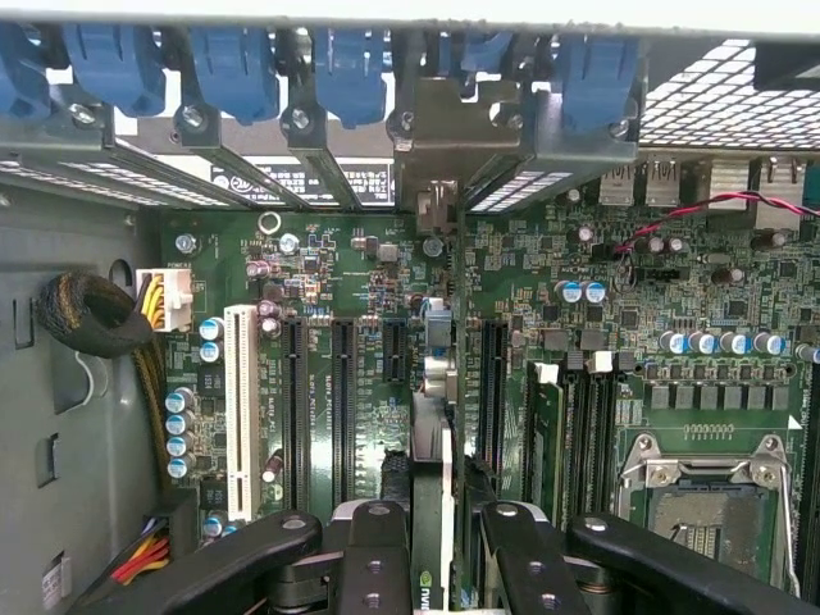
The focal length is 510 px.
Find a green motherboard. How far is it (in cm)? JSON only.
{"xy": [347, 256], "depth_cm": 20.6}
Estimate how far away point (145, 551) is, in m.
0.181
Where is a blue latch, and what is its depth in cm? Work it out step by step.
Position in the image: (347, 65)
Edges: (315, 79), (380, 77)
Span in the image = sqrt((380 - 315)^2 + (79 - 77)^2) = 65 px
Real span: about 1.1 cm
Distance from the camera = focal length * real span / span in the image = 510 * 1.1 / 65 = 8.6 cm
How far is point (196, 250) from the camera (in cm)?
20.3
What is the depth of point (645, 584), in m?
0.089
